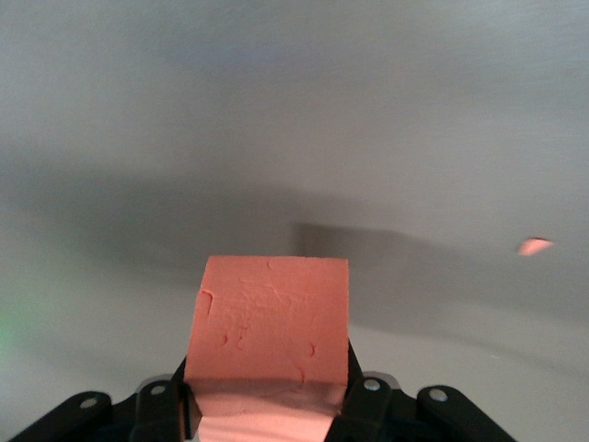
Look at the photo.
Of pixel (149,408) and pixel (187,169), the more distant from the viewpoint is pixel (187,169).
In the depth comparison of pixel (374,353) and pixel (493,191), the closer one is pixel (493,191).
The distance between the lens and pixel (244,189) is 20 cm.
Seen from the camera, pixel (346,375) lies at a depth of 13 cm.
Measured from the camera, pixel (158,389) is 11 cm away.
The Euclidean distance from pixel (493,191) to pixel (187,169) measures 16 cm.
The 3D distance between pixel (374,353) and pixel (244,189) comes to 15 cm.
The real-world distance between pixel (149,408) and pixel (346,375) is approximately 7 cm.
